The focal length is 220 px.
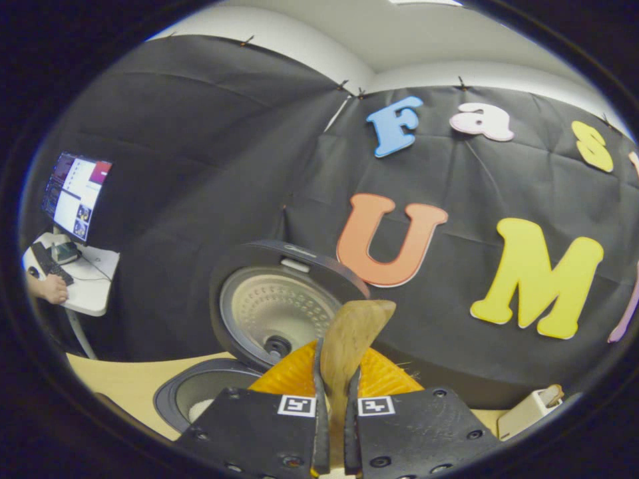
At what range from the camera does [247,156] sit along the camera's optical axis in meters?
0.864

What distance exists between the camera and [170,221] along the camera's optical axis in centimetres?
85.3

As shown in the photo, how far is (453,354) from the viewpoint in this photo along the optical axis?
0.406 m

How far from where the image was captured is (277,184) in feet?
2.947

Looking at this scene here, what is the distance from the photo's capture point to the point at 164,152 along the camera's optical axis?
863 millimetres

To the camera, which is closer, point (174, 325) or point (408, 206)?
point (408, 206)

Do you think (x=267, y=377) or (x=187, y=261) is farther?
(x=187, y=261)

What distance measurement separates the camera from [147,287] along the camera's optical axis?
0.801 meters

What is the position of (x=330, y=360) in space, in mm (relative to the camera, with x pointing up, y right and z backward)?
(-65, 5, -89)

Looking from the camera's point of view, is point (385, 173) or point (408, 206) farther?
point (385, 173)

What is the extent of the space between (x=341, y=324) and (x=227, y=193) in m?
0.896

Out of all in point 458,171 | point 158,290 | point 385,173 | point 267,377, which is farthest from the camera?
point 158,290

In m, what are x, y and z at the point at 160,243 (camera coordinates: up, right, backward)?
(0.004, -0.765, -0.849)

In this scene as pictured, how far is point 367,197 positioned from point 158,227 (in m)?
0.964

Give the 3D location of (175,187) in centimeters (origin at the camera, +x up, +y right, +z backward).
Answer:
(30.5, -69.6, -86.4)

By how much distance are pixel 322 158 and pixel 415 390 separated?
952mm

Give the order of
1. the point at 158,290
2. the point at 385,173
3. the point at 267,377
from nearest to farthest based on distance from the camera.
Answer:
the point at 267,377 → the point at 385,173 → the point at 158,290

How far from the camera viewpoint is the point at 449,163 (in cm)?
57.4

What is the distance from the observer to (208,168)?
854mm

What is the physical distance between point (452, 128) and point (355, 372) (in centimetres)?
86.4

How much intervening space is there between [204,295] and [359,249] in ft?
2.337

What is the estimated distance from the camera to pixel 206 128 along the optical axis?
86.2 centimetres

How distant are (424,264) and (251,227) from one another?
0.665 meters
